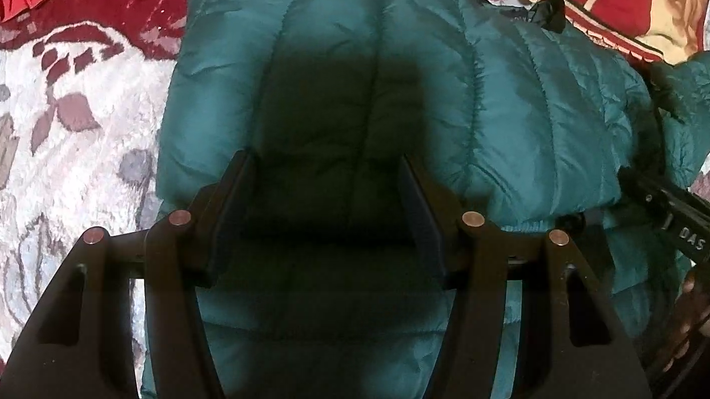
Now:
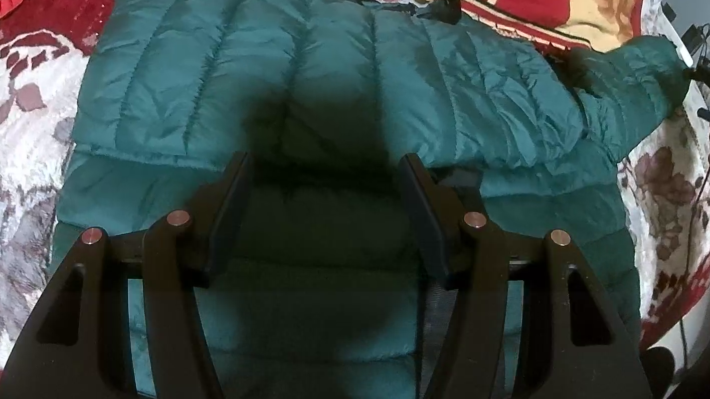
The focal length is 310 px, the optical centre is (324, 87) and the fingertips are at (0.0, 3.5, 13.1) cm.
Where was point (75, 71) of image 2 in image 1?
[137, 80]
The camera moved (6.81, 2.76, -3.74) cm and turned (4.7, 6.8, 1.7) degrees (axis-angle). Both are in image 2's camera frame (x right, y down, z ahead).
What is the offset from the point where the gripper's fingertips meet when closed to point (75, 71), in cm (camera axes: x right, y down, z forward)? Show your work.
Match in image 1: (137, 80)
Lens distortion: too large to triangulate
Depth ≈ 20.9 cm
Right of the camera ≈ -22.1 cm
Down from the camera ≈ -1.4 cm
Offset = (right, down, depth) - fingertips = (-22.1, -1.4, 20.9) - (0.0, 3.5, 13.1) = (-22.1, -4.9, 7.8) cm
Is that point where the fingertips would close? no
